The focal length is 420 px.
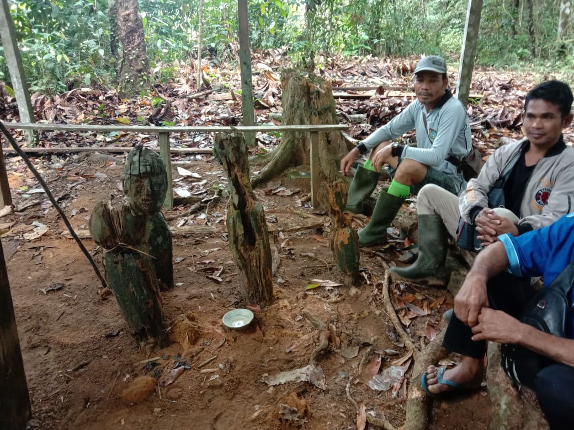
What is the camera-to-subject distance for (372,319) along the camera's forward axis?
9.62 feet

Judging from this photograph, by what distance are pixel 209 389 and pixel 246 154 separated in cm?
145

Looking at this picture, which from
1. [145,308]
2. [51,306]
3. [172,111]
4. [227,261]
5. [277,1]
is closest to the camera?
[145,308]

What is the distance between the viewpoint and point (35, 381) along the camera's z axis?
2.44m

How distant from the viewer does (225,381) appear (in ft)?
7.82

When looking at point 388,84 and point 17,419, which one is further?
point 388,84

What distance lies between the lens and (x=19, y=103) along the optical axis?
20.8ft

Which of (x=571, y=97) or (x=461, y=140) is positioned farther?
(x=461, y=140)

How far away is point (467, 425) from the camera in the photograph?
6.70 feet

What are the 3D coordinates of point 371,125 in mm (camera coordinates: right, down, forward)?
(1416, -1500, 7008)

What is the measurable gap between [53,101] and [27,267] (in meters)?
5.66

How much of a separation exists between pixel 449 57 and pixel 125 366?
1326cm

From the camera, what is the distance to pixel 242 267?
9.39 ft

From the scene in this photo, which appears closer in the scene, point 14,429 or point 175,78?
point 14,429

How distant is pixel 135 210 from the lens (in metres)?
2.51

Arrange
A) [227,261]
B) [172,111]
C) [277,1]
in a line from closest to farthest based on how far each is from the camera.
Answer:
[227,261]
[172,111]
[277,1]

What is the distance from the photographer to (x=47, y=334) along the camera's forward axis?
2846mm

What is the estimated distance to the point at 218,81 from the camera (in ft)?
33.3

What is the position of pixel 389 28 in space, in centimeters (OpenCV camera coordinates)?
(313, -570, 1275)

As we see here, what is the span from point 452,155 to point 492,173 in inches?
35.8

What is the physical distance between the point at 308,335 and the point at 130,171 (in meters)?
1.55

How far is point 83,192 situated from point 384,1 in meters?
10.4

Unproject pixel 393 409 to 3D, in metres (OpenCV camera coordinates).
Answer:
(0.57, 1.04, 2.23)
